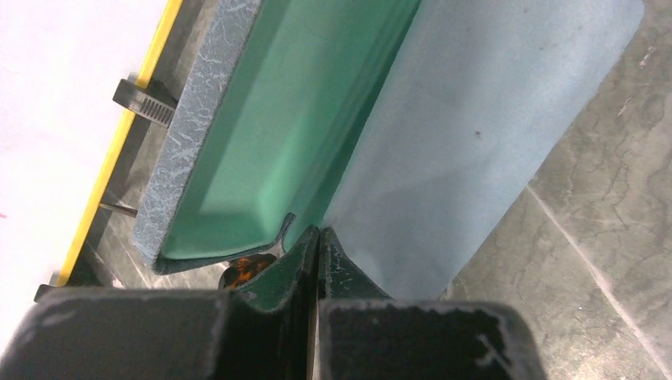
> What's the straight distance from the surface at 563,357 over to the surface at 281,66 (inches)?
Measured point to point, the surface at 563,357 and the surface at 281,66 are 6.0 in apart.
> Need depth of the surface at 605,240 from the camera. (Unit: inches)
Seen from the camera, the surface at 605,240 lies at a depth of 4.9 in.
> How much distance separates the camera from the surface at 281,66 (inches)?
The surface at 281,66 is at a depth of 4.8 in.
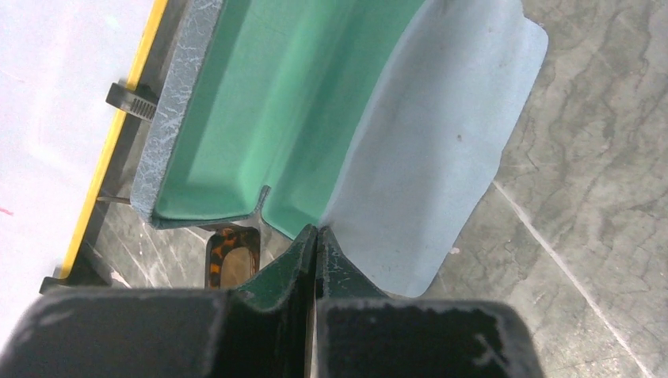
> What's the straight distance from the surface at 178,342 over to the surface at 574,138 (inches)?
Measured point to point, the surface at 178,342 and the surface at 574,138 are 6.5 in apart.
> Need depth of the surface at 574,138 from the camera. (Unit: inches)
Seen from the camera, the surface at 574,138 lies at a depth of 5.7 in.
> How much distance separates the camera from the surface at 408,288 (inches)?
The surface at 408,288 is at a depth of 6.7 in.
